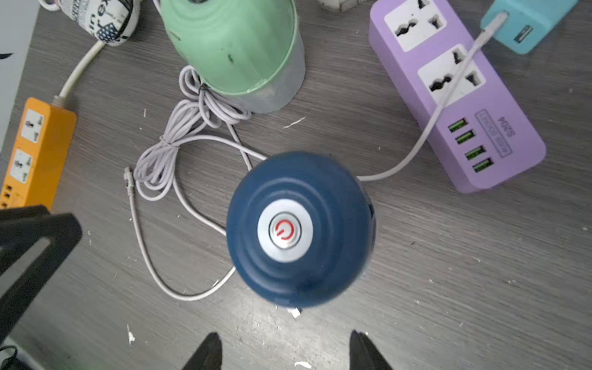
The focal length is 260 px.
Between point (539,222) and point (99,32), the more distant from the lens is point (99,32).
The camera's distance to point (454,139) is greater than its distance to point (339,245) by 6.6cm.
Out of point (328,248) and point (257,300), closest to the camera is point (328,248).
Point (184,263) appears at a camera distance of 27.6cm.
